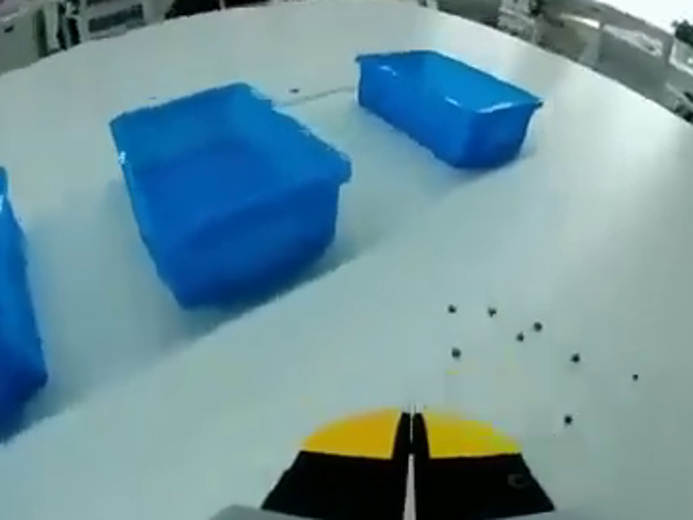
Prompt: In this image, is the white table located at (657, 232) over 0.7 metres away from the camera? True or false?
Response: false

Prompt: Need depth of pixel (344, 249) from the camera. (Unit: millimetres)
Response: 259

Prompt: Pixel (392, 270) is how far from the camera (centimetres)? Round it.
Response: 25

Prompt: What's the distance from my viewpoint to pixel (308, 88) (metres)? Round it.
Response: 0.44

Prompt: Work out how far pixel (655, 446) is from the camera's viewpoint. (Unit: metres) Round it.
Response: 0.16

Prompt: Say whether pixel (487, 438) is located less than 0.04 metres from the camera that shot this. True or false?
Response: false

